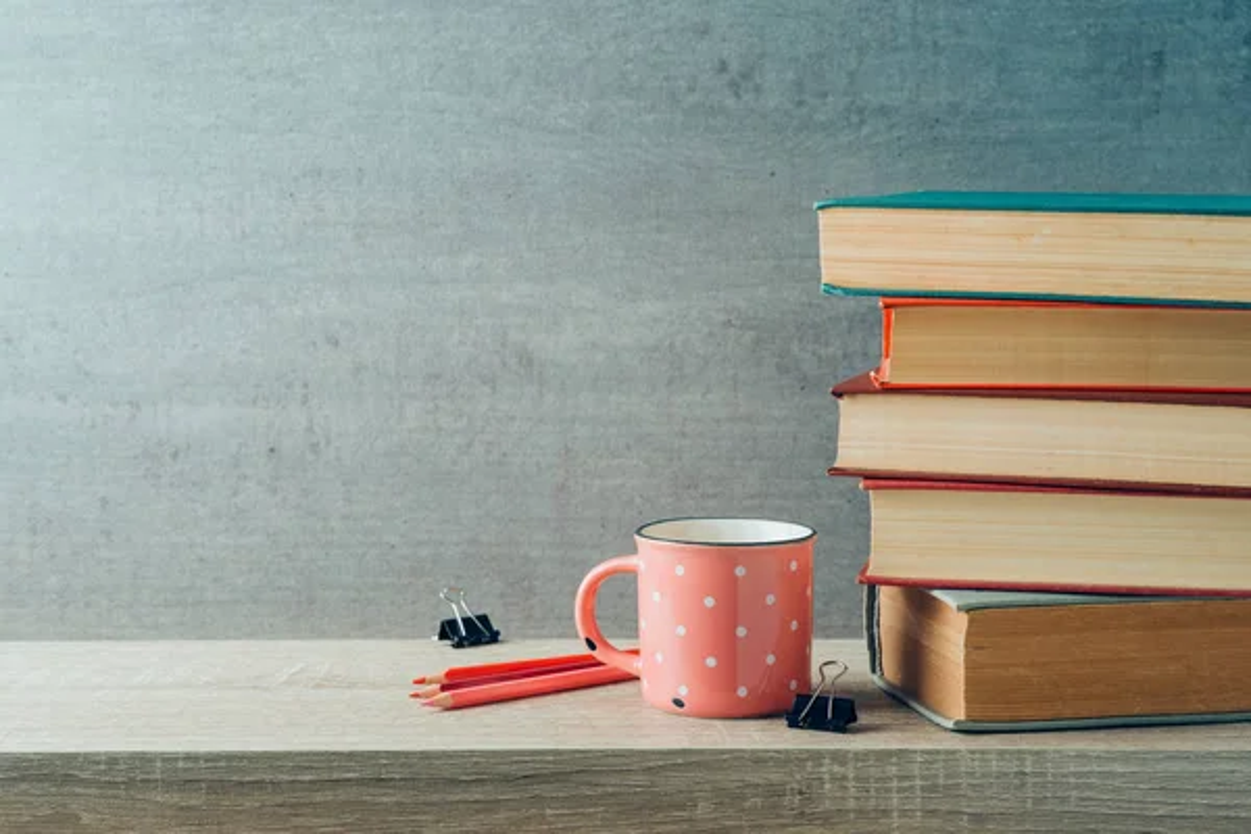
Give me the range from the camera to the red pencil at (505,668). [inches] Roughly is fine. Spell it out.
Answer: Thirty-nine inches
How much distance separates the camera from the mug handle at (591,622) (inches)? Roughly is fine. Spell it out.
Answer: Thirty-eight inches
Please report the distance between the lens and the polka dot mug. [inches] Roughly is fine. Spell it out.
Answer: Thirty-six inches
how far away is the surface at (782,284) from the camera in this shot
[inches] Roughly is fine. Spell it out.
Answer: Forty-three inches
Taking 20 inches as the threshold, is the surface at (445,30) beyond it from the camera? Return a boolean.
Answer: True
